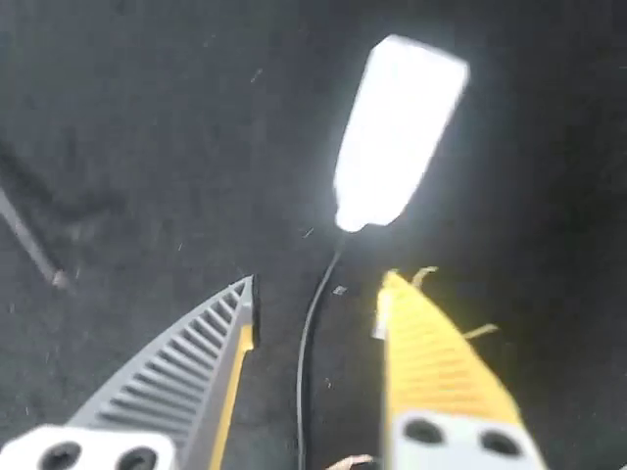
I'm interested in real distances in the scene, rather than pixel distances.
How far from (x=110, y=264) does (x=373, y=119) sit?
0.366 feet

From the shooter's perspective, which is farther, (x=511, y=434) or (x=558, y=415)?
(x=558, y=415)

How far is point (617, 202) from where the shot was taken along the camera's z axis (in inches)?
6.62

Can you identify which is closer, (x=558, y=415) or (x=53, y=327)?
(x=53, y=327)

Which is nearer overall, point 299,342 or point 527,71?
point 527,71

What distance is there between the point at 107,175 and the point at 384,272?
10.9 cm

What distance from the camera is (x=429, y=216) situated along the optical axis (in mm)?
168

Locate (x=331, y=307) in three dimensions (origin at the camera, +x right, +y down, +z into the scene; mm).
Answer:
(12, 32, 182)

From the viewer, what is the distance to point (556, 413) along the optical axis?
206 mm

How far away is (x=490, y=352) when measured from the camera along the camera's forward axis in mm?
192

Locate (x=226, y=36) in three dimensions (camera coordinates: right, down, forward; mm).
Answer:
(-24, -61, 142)

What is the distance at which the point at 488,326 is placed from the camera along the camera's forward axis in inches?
7.37

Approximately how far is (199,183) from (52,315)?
0.272 ft

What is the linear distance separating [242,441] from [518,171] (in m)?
0.167

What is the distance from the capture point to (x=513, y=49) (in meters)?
0.146

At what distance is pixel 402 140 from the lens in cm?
15.5

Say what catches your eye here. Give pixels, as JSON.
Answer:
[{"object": "black cord", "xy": [306, 333]}]

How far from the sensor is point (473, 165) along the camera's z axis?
161mm
